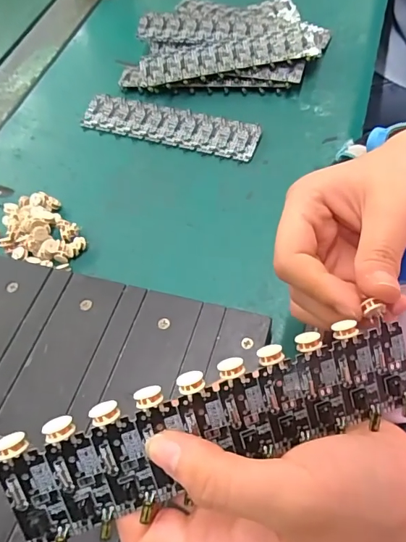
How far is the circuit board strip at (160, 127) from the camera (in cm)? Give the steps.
Endpoints: (86, 108), (257, 145)
True span ≈ 15.0 cm
Span in pixels = sqrt((257 - 86)^2 + (145 - 108)^2) = 175 px
Focal length ≈ 430 px
Distance from the camera = focal length * true span / span in pixels = 430 * 15.0 / 175 = 36.9 cm
